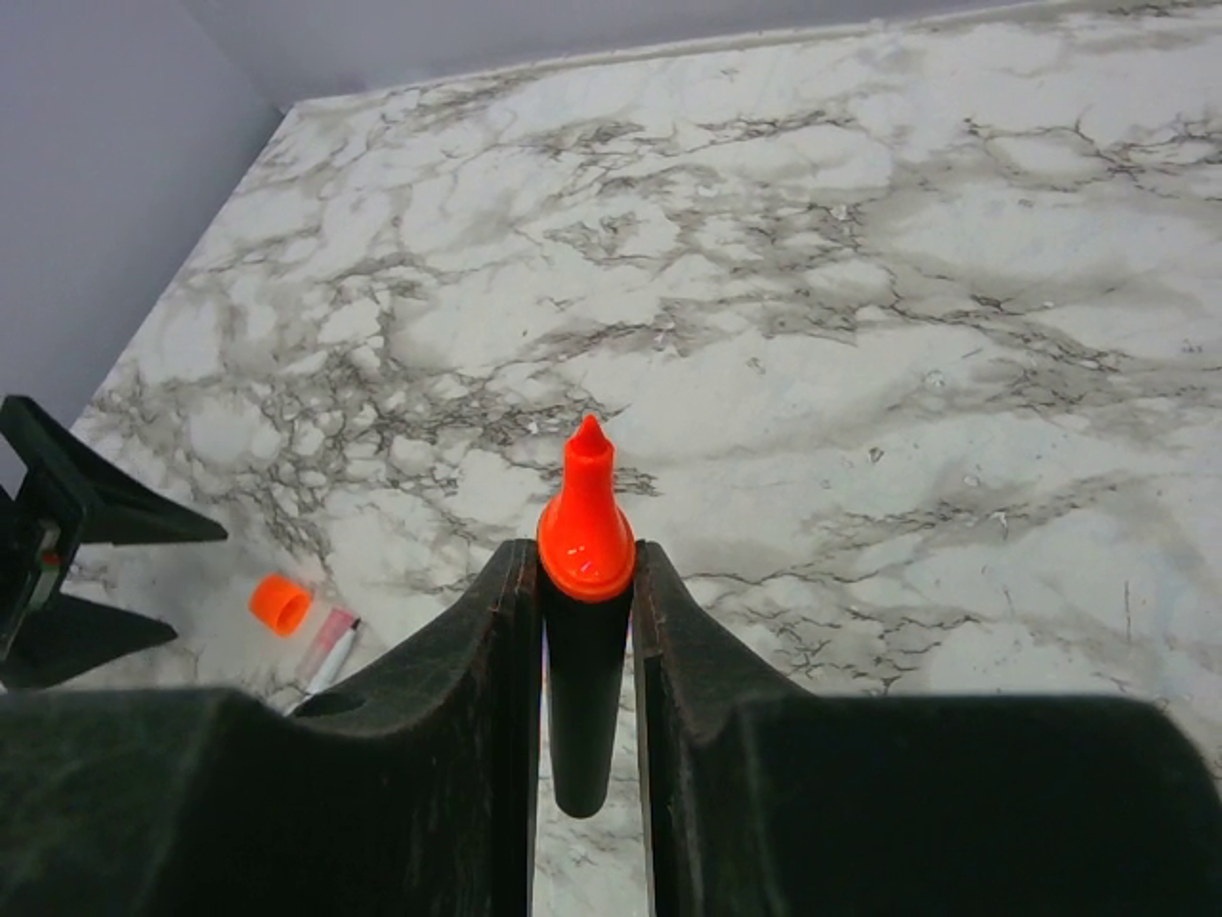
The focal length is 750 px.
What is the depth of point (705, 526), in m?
0.354
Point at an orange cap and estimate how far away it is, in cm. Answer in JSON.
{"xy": [587, 549], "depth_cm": 12.2}
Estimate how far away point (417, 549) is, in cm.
41.7
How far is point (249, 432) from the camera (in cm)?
52.9
